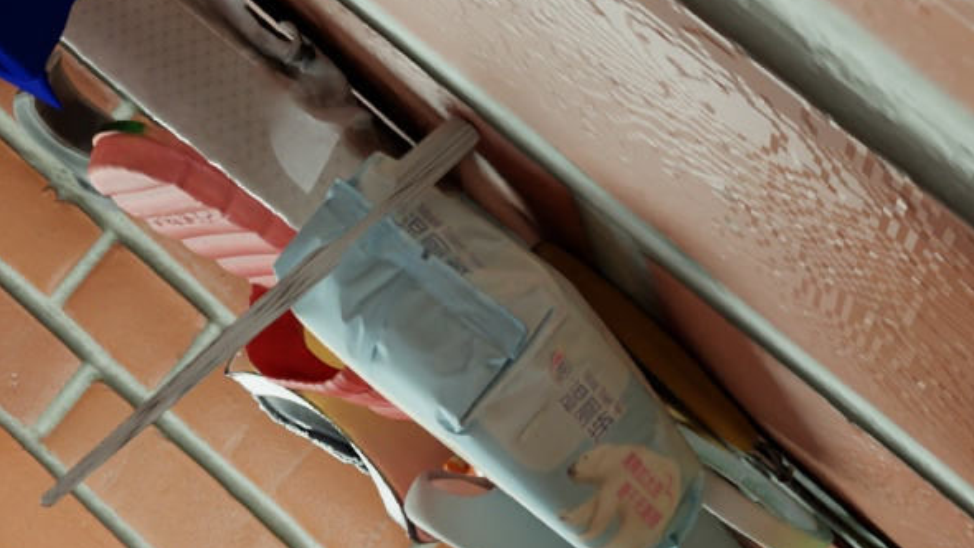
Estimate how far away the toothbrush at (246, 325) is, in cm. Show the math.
Edge pixels: (42, 505), (469, 124)
Actual size parallel to the image plane ≈ 18.4 cm
Size in the image = √((469 - 42)² + (505 - 124)²) = 572 px
Focal length ≈ 1510 px
Distance = focal length · actual size / size in the image = 1510 · 18.4 / 572 = 48.6 cm
